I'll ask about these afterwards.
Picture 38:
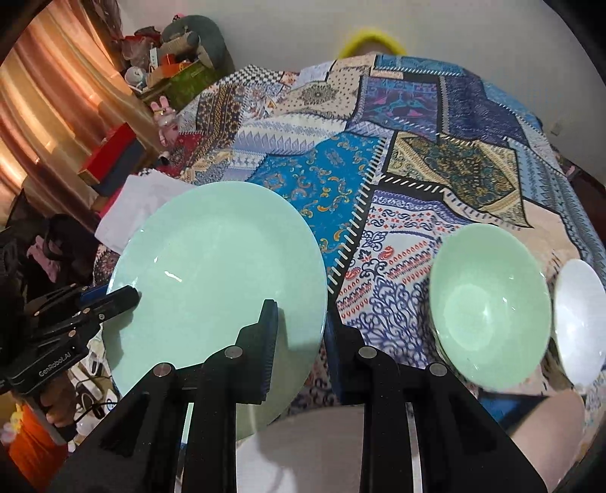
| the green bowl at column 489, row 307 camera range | 6.6in |
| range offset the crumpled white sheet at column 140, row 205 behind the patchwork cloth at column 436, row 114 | 9.1in |
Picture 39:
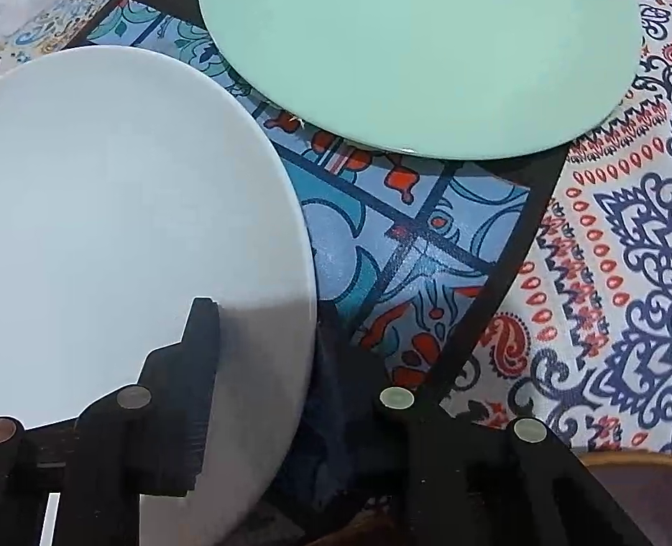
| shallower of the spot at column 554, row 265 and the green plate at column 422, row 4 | the spot at column 554, row 265 |
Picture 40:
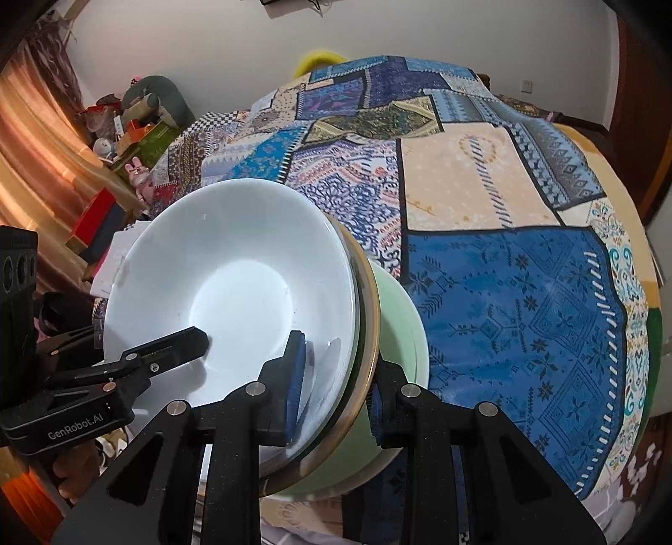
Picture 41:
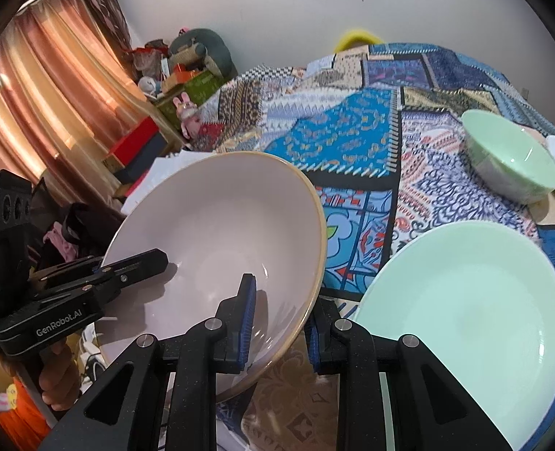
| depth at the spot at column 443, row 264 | 4.9in |
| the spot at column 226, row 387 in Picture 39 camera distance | 4.5in |
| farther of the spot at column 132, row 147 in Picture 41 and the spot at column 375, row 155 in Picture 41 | the spot at column 132, row 147 in Picture 41 |
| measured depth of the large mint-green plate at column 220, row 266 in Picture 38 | 6.0in |
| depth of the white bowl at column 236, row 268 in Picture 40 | 6.0in |
